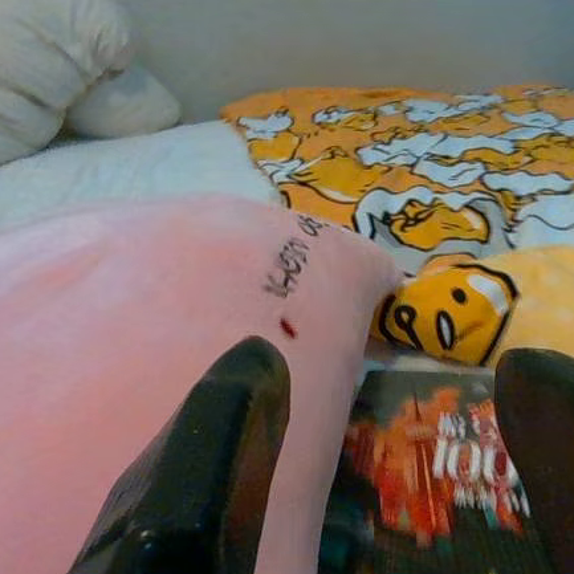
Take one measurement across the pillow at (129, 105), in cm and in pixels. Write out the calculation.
True size ≈ 19.3 cm
Endpoints: (76, 132), (165, 88)
Size in the image = sqrt((165 - 76)^2 + (132 - 88)^2) = 99 px
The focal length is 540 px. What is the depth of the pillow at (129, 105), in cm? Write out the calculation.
Depth = focal length * true size / size in the image = 540 * 19.3 / 99 = 105.3 cm
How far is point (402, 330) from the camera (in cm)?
38.3
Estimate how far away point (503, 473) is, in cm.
27.3
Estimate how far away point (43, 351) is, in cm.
17.2
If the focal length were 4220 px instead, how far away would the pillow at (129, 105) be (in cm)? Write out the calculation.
Depth = focal length * true size / size in the image = 4220 * 19.3 / 99 = 822.7 cm
